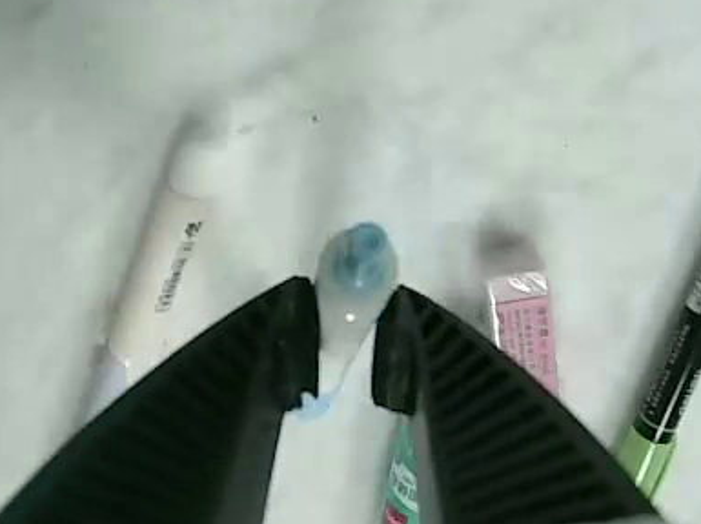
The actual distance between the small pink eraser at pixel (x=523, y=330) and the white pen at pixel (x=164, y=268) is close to 9cm.
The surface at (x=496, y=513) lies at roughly 9cm from the camera.
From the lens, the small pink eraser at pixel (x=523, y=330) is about 22cm away.
